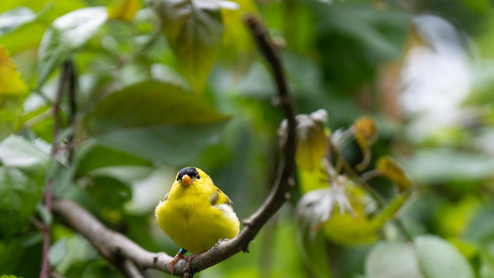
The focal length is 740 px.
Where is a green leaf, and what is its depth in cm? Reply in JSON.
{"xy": [153, 107], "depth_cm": 59.8}
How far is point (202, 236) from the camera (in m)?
0.421
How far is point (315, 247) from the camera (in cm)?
58.7
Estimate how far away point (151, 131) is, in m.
0.605
